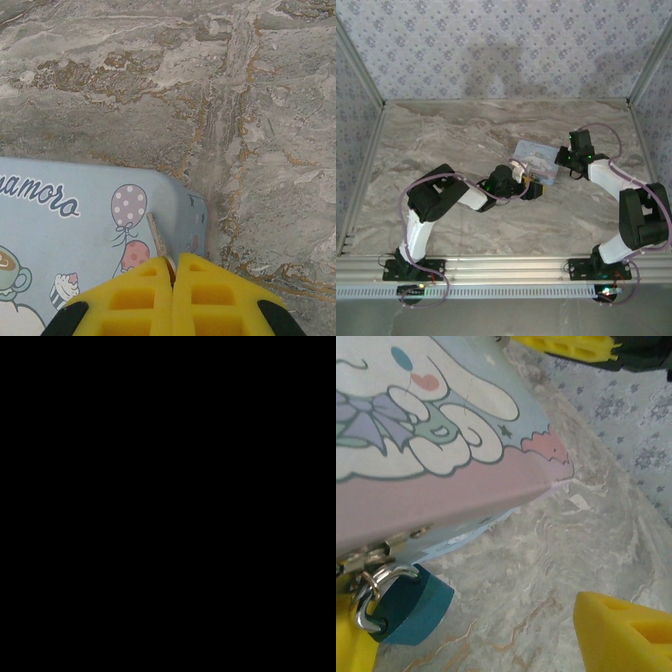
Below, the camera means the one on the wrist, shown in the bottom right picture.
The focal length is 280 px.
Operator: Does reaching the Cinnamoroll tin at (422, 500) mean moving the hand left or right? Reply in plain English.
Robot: Left, judging by the image.
